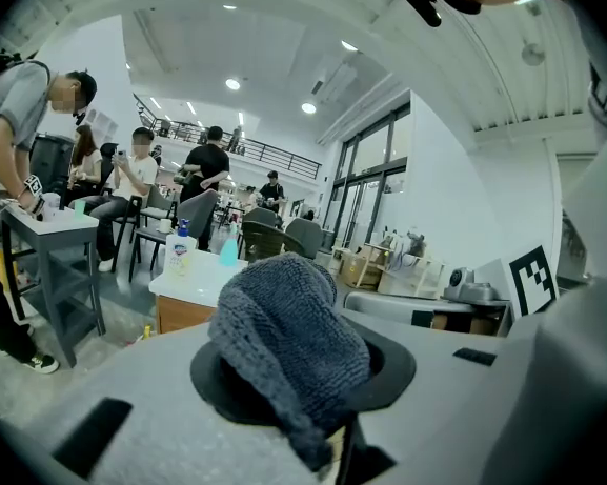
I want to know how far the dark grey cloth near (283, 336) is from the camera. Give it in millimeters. 69 mm.
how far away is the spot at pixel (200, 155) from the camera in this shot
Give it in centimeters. 145.0 cm.
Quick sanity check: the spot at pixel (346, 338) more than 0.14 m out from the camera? Nope.
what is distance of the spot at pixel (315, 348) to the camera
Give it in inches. 2.7 in.
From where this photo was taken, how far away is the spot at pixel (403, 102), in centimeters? 275.6 cm.
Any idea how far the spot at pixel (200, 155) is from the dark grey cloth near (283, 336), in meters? 2.071 m.
